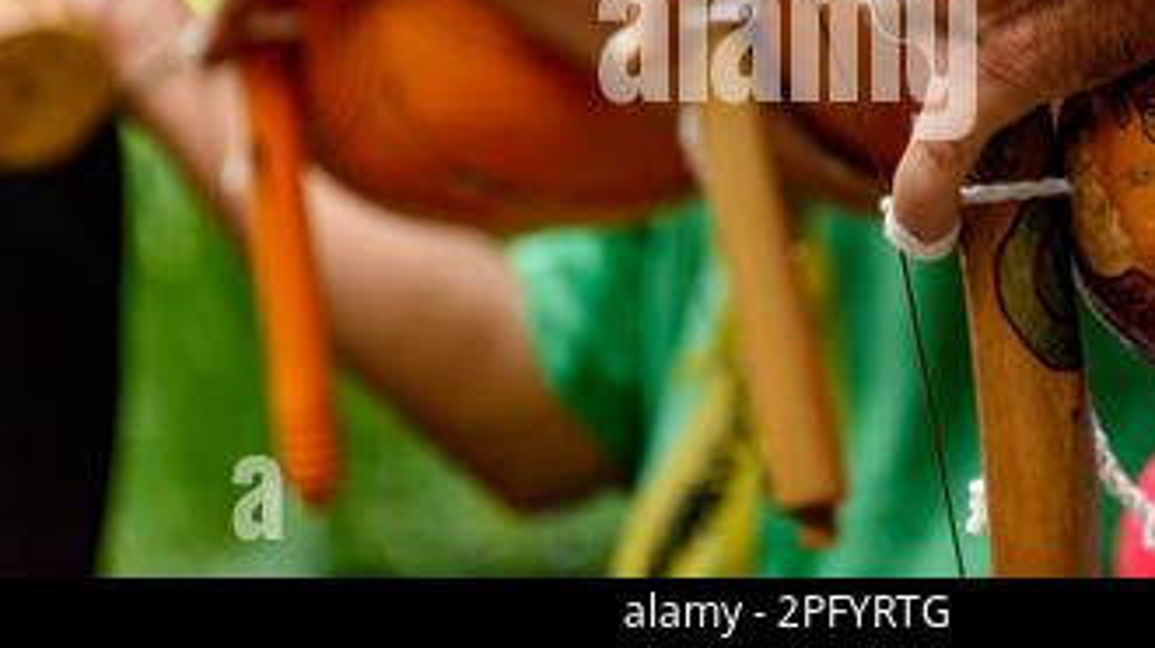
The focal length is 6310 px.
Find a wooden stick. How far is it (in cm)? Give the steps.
Position in the image: (771, 316)
Edge pixels: (712, 36), (824, 544)
Span in the image = √((824 - 712)² + (544 - 36)²) = 520 px
Real span ≈ 17.0 cm
Depth = focal length × real span / span in the image = 6310 × 17.0 / 520 = 206.3 cm
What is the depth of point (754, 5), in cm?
194.0
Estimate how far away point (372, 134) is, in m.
2.288
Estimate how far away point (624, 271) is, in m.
2.429
